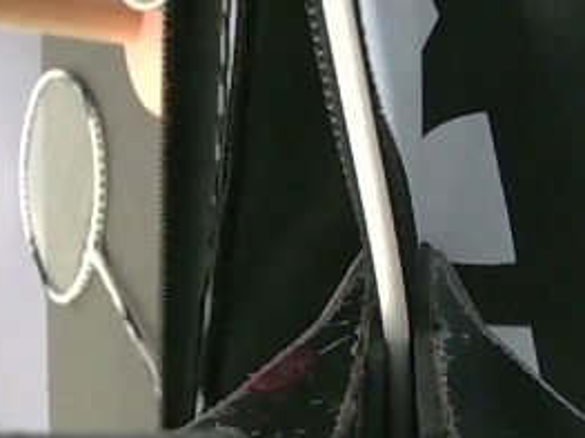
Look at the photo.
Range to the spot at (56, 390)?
84.2 centimeters
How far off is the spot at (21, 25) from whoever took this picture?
59.2 centimeters
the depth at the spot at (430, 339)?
10.4 centimeters
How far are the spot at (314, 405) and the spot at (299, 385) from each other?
0.6 centimeters
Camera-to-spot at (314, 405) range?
8.6 centimeters
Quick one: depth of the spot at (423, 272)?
13.0 centimeters
